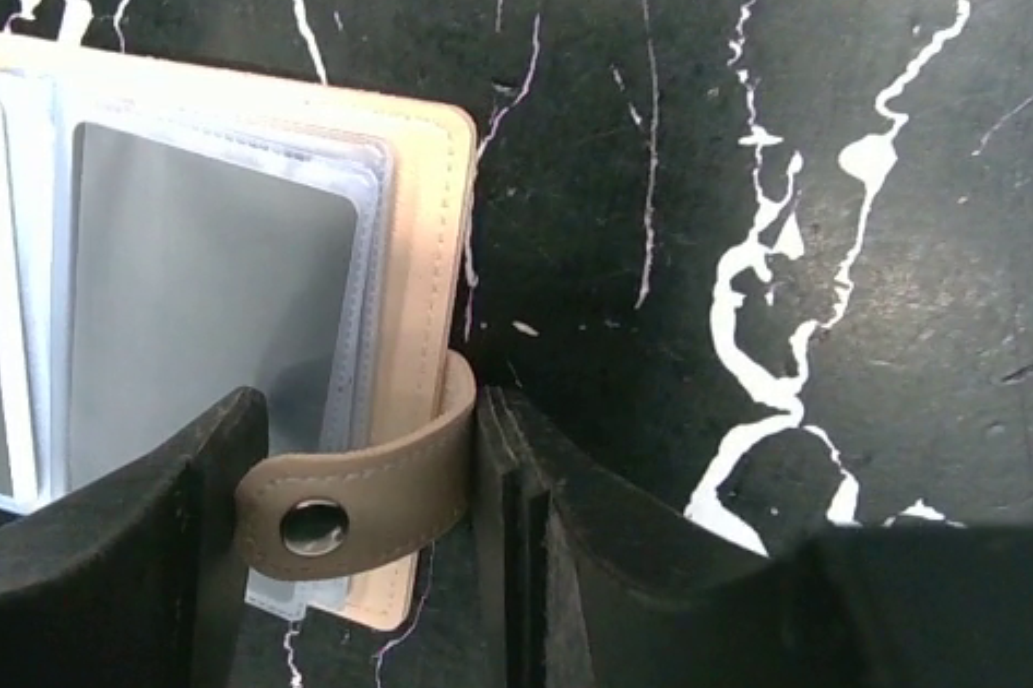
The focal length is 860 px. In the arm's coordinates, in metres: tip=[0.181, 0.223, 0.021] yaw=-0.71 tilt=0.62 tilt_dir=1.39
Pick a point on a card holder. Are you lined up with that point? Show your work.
Card holder: at (27, 247)
Spot straight below the gripper: (367, 401)
Gap right in the picture ≈ -0.067 m
Gap up in the picture ≈ 0.021 m
Picture right, in the arm's axes = (cos(yaw), sin(yaw)) = (cos(-0.71), sin(-0.71)) = (0.758, -0.652)
Picture up, in the arm's axes = (-sin(yaw), cos(yaw)) = (0.652, 0.758)
Move = gap right × picture right + gap up × picture up = -0.067 × (0.758, -0.652) + 0.021 × (0.652, 0.758) = (-0.037, 0.060) m
Target = tip + move = (0.181, 0.223) + (-0.037, 0.060) = (0.144, 0.283) m
Distance to move = √((-0.037)² + 0.060²) = 0.070 m
Lined up (within 0.02 m)? 0.070 ≥ 0.02, so no
